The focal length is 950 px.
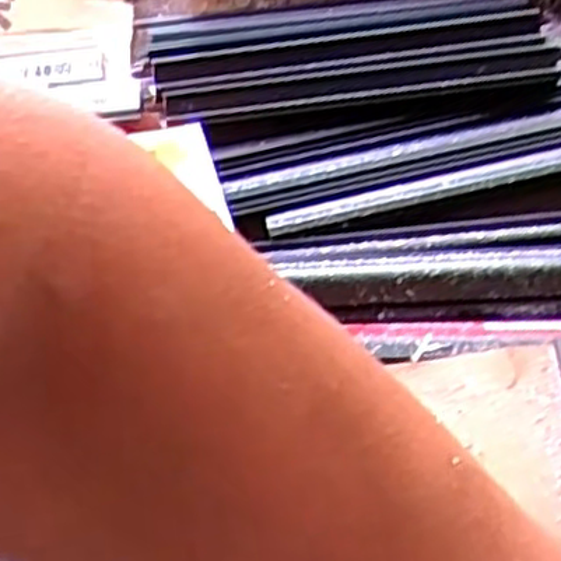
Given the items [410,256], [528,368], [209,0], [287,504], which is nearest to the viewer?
[287,504]

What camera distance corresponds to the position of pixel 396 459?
237 millimetres

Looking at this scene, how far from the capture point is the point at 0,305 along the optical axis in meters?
0.166

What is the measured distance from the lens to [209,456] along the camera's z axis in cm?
19.7

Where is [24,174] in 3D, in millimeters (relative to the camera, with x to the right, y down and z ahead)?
(-45, -19, 166)

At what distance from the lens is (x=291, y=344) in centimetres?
20.7

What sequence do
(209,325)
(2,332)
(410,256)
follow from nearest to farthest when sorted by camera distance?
(2,332) → (209,325) → (410,256)

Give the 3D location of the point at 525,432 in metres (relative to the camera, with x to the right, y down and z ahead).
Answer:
(0.131, 0.082, 0.512)

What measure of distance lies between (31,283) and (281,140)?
483 mm

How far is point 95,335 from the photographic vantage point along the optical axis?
176mm

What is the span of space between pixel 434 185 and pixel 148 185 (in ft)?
1.494

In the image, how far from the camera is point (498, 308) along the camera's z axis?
22.86 inches

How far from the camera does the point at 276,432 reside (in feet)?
0.670

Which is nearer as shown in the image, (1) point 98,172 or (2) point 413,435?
(1) point 98,172

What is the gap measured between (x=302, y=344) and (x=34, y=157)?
0.242 ft

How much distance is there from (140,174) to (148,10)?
1.948ft

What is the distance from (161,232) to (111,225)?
0.036 feet

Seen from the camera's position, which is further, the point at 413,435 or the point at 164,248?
the point at 413,435

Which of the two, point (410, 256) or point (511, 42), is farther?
point (511, 42)

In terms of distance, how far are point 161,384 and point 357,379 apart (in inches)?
2.33

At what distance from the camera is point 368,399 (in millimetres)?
229

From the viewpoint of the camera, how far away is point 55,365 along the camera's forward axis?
175 millimetres

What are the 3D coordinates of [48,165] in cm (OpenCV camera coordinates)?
(-4.1, -2.0, 16.9)
